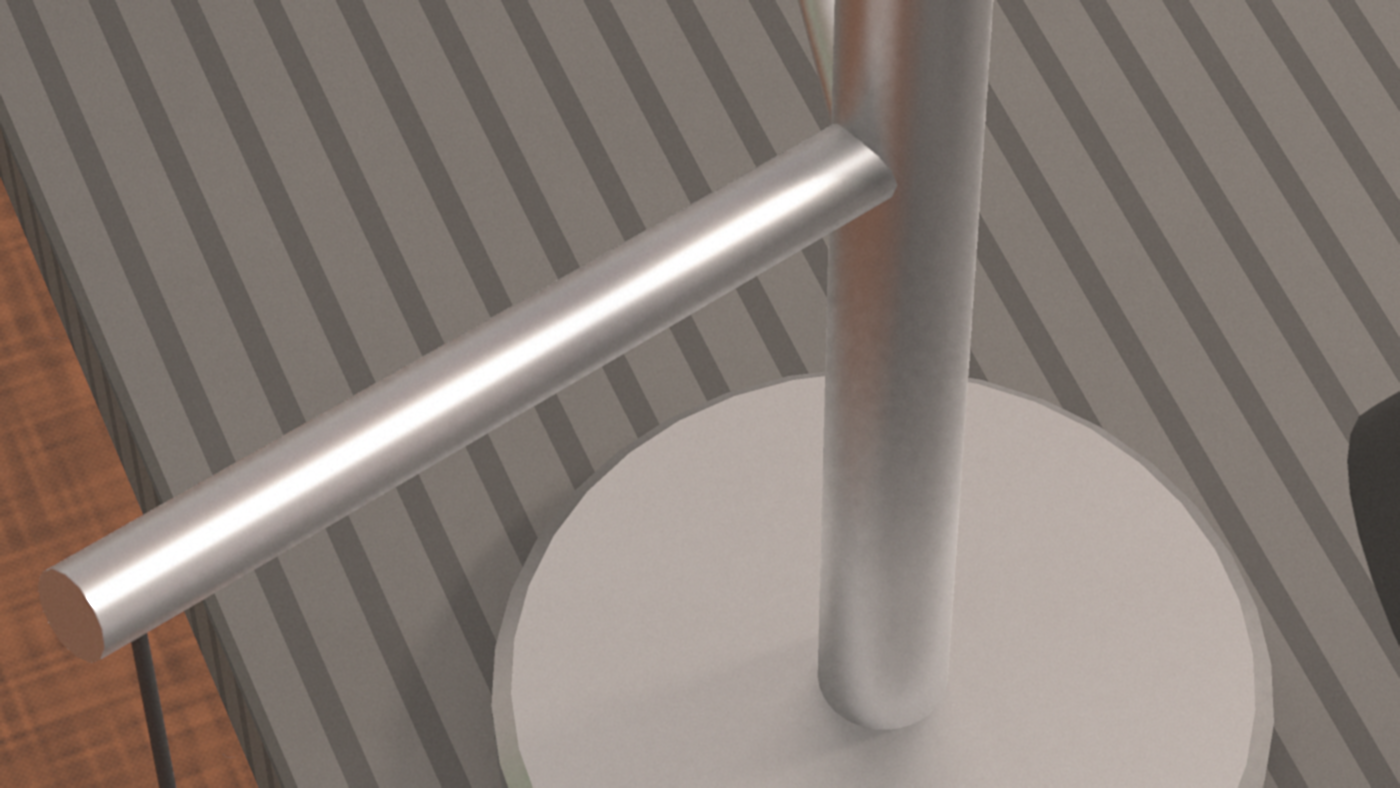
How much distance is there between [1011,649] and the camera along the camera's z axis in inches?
27.93

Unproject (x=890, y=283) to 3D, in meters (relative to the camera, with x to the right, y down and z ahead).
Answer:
(0.025, -0.014, 0.612)

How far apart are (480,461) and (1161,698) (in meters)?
0.117

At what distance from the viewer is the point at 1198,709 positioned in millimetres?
703

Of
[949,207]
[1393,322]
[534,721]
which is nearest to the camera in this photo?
[949,207]

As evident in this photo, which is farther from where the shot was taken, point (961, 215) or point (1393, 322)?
point (1393, 322)

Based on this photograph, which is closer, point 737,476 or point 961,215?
point 961,215

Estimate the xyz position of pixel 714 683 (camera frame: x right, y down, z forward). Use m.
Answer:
(0.002, 0.043, 0.706)

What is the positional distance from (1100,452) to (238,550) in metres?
0.226

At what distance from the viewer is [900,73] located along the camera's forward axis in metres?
0.578

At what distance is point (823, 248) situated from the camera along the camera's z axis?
2.529ft

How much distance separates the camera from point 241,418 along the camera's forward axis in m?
0.752

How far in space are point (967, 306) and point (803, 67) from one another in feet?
0.571

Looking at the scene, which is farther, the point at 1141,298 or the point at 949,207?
the point at 1141,298

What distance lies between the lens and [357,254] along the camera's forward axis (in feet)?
2.529

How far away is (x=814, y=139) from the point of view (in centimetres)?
59.2

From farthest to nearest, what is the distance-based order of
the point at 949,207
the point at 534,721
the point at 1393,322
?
the point at 1393,322
the point at 534,721
the point at 949,207

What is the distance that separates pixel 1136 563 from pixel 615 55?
5.43 inches

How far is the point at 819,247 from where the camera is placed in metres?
0.771

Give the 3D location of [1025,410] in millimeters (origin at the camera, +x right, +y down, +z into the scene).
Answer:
(50, 3, 735)

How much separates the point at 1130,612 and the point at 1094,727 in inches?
0.83

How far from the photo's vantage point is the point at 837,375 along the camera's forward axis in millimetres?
636

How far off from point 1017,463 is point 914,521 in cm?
7.4
